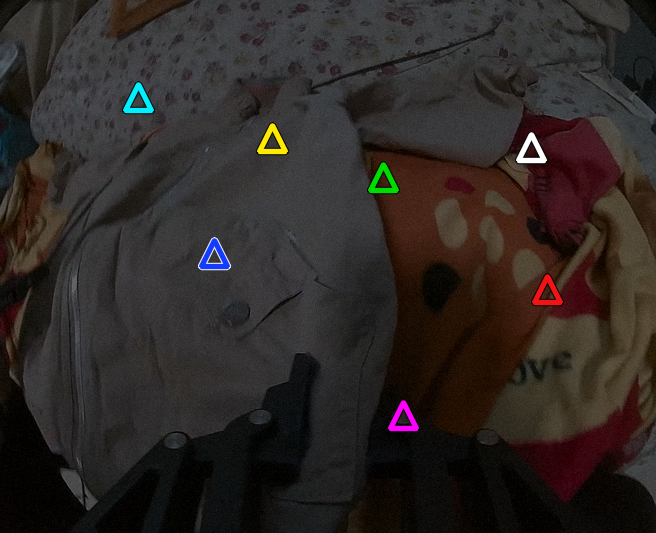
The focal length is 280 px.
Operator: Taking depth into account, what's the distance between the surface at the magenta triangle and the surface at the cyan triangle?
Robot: They're about 69.8 cm apart.
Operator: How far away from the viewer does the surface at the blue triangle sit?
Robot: That's 16.8 cm.
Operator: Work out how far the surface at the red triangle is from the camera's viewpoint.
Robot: 14.5 cm from the camera.
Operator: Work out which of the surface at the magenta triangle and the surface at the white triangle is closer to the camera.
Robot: The surface at the magenta triangle is nearer the lens.
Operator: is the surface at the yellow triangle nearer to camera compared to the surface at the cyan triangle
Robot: Yep.
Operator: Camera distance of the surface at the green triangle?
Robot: The camera is 22.6 cm from the surface at the green triangle.
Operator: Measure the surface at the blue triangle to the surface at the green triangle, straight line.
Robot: Best guess: 14.9 cm.
